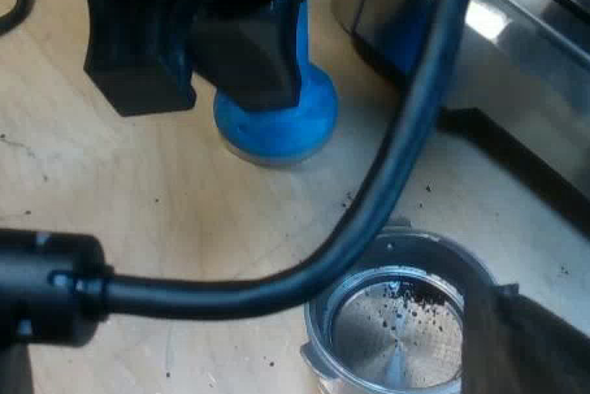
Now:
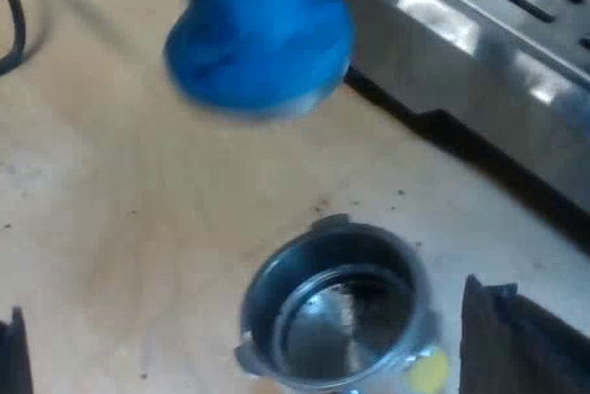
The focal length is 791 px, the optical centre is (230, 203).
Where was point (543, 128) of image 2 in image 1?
[580, 138]
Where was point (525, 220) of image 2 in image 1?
[553, 223]
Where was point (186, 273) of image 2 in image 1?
[209, 268]
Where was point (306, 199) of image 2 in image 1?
[331, 193]
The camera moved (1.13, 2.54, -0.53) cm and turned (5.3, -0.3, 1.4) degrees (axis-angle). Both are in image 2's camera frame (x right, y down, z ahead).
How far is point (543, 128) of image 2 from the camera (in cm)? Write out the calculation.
Match in image 1: (580, 138)
Lens distortion: small
With the camera's turn undone = (580, 138) rotated by (-5.3, 0.3, -1.4) degrees = (583, 203)
Shift in y = 203 - 128 = 75 px
Pixels from centre = 203 - 203 = 0 px
Depth = (focal length * move down - pixels from centre * move ahead) / shift = (791 * 2.54 - 0 * (-0.53)) / 75 = (2009.14 - 0) / 75 = 2009.14 / 75 = 26.8 cm
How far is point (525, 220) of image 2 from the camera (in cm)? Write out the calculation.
Match in image 1: (553, 223)
Lens distortion: small
With the camera's turn undone = (553, 223) rotated by (-5.3, 0.3, -1.4) degrees = (561, 289)
Shift in y = 289 - 220 = 69 px
Pixels from centre = 289 - 203 = 86 px
Depth = (focal length * move down - pixels from centre * move ahead) / shift = (791 * 2.54 - 86 * (-0.53)) / 69 = (2009.14 - (-45.58)) / 69 = 2054.72 / 69 = 29.8 cm
